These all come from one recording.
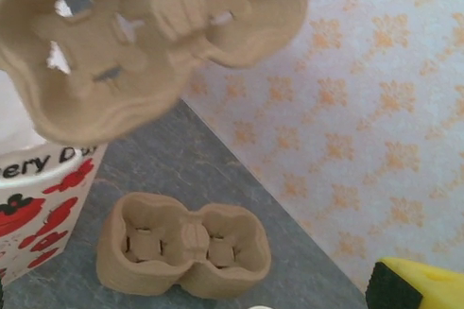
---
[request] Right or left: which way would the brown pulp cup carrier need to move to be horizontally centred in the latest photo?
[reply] Right
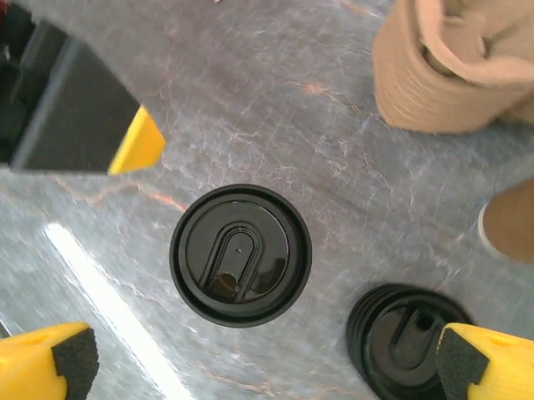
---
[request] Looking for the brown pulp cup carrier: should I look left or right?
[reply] Right
